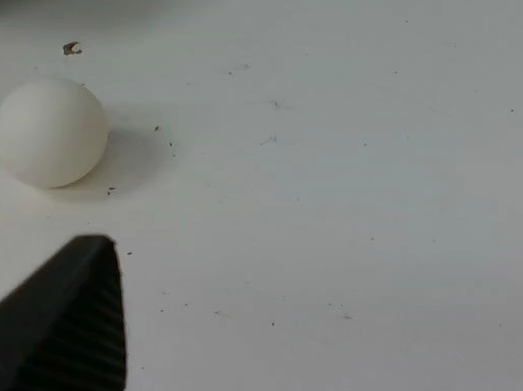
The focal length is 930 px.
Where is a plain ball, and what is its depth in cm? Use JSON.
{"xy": [48, 131], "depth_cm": 33.1}
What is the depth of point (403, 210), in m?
0.341
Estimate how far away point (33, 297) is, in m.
0.097
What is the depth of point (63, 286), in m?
0.099
